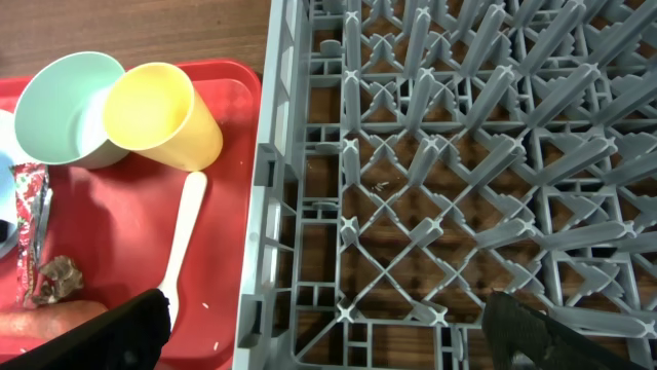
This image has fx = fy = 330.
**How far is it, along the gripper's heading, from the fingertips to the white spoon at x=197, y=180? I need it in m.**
approx. 0.218 m

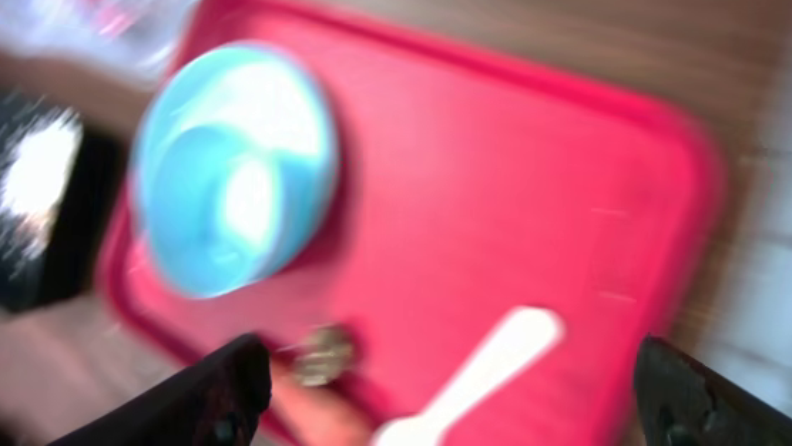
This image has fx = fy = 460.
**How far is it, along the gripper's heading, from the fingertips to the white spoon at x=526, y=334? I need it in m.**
approx. 0.147 m

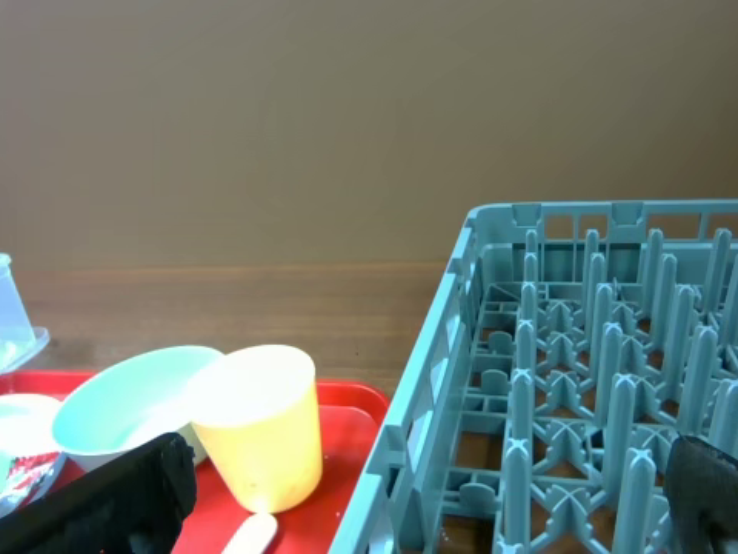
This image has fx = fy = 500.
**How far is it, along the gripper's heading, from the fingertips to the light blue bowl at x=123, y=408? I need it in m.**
approx. 0.235 m

